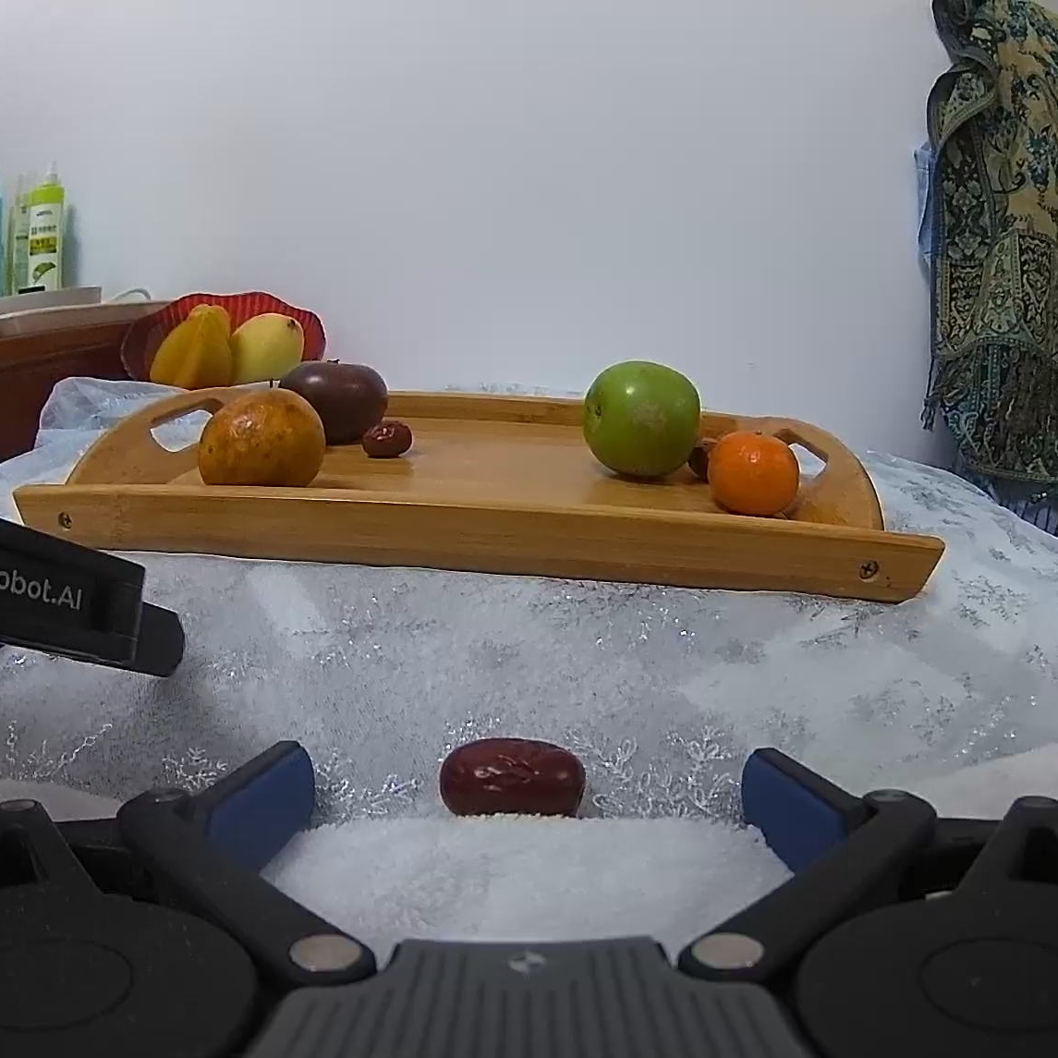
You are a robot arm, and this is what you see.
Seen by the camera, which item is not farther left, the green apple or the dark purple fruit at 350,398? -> the green apple
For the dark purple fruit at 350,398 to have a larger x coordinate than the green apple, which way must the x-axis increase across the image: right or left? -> left
